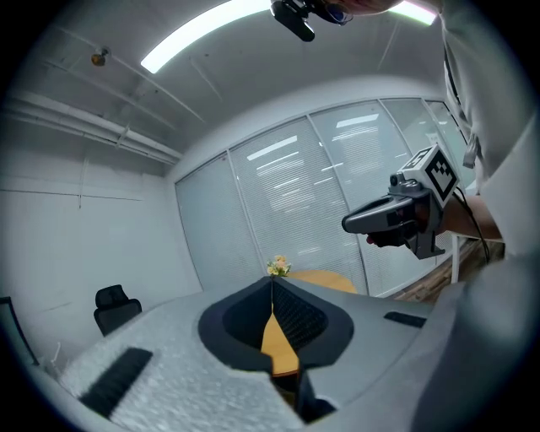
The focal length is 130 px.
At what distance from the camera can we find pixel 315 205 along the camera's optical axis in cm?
127.6

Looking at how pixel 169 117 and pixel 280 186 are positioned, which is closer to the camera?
pixel 280 186

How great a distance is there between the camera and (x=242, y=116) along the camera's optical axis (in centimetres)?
146.3

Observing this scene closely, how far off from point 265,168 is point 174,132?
81.45 inches

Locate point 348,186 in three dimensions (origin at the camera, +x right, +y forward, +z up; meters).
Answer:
(0.811, 1.189, 0.292)

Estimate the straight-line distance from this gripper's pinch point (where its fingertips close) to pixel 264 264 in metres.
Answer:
1.409

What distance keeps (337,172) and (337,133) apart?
1.557 ft

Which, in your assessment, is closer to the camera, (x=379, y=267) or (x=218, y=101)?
(x=379, y=267)

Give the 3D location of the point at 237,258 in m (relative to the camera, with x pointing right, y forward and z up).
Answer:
(-0.402, 1.499, -0.541)

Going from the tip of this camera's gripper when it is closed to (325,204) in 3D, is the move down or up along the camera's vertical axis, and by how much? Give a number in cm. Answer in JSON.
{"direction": "up", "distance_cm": 16.0}

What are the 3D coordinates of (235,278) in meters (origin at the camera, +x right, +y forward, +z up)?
(-0.441, 1.512, -0.815)

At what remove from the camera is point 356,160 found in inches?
45.62

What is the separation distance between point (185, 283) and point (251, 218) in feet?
4.837

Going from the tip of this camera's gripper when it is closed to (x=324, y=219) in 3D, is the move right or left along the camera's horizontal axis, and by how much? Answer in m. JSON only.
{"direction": "right", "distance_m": 0.554}

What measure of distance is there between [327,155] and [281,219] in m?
0.863

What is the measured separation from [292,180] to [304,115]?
837 millimetres

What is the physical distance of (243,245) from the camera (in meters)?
1.478

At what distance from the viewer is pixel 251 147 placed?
144.4 cm

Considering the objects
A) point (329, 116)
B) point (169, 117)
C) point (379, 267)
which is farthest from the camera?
point (169, 117)

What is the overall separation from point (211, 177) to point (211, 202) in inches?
13.10

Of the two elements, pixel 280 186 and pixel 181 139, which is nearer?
pixel 280 186

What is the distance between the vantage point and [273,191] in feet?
4.536

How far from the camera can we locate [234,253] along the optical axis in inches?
59.32

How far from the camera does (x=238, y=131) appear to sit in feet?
4.839

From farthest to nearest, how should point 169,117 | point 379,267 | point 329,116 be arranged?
1. point 169,117
2. point 329,116
3. point 379,267

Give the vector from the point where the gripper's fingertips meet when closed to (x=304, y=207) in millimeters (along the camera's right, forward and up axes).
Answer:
(349, 1196, 126)

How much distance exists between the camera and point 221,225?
1.548 metres
